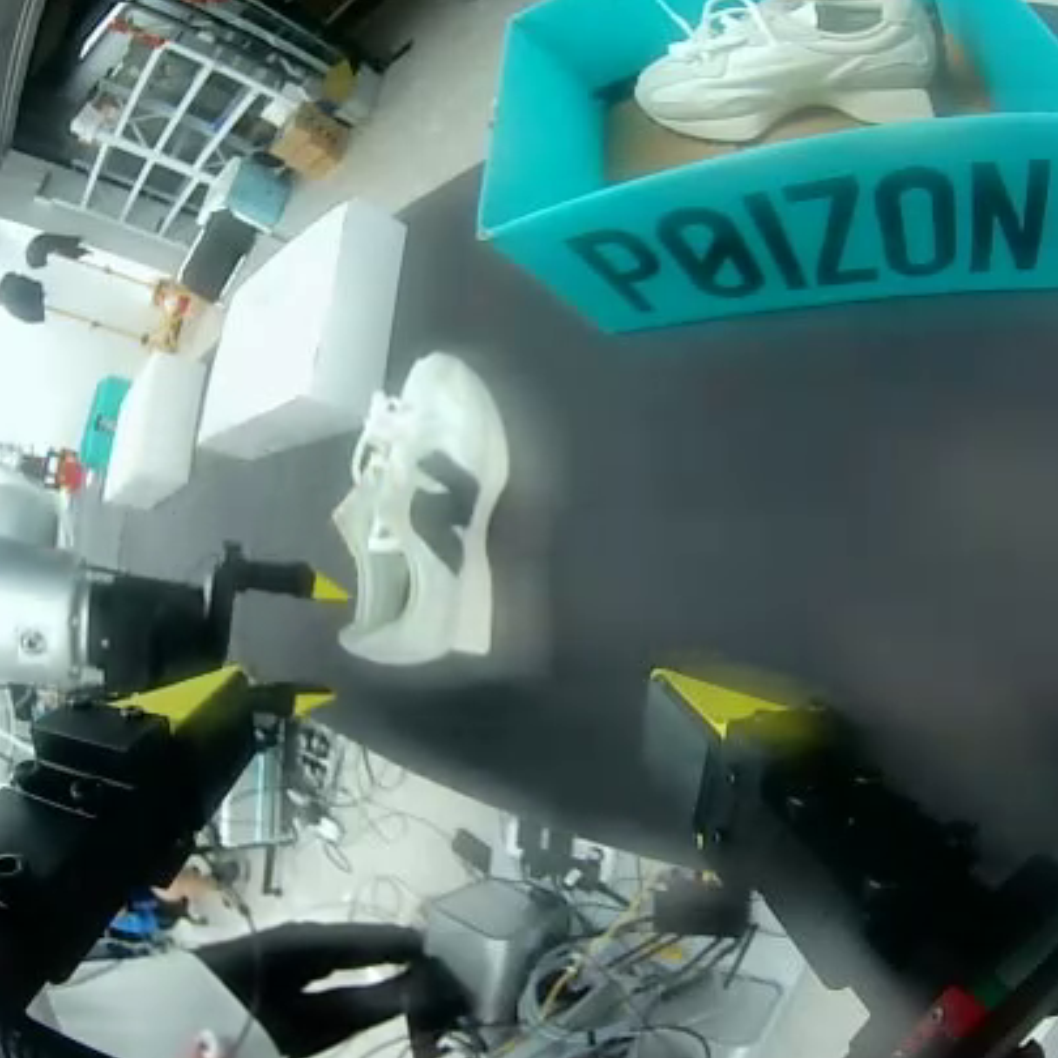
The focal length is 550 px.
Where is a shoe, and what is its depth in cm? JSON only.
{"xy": [429, 461], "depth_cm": 46.7}
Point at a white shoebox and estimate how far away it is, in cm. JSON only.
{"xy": [306, 327], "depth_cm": 62.4}
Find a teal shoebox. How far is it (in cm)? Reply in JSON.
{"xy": [724, 225], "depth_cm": 26.6}
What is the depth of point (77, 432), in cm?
360.3
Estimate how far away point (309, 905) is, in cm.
171.8
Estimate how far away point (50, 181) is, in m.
3.36
